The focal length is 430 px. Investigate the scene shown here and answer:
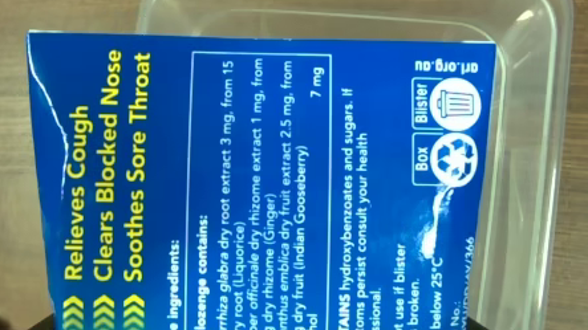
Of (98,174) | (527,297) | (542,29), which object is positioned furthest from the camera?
(527,297)

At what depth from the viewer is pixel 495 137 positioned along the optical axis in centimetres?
22.0

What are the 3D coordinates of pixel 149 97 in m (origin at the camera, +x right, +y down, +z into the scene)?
(-0.024, -0.011, 0.070)

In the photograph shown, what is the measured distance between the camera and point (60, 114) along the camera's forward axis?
6.8 centimetres

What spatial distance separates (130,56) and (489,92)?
2.38 inches

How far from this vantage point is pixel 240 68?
0.07 metres

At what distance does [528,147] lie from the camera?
0.22m

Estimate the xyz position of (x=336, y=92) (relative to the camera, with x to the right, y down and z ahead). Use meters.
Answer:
(0.007, -0.012, 0.072)

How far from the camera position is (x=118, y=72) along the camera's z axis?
7.0 centimetres

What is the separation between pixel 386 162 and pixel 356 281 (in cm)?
2.1

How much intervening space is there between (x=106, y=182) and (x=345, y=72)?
0.142 ft

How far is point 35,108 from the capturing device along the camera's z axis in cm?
6.8

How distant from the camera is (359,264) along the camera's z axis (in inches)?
2.86

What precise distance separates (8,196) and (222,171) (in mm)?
248

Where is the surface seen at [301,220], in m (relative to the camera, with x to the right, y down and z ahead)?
(0.001, 0.009, 0.072)

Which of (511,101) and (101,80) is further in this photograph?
(511,101)

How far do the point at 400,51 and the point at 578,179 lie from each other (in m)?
0.19

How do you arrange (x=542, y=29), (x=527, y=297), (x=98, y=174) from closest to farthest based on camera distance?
(x=98, y=174) < (x=542, y=29) < (x=527, y=297)

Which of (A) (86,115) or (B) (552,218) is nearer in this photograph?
(A) (86,115)

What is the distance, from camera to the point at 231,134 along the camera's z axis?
71mm

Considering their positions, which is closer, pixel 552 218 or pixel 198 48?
pixel 198 48

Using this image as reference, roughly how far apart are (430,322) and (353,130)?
0.115 feet

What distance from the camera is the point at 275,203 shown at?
0.233 feet
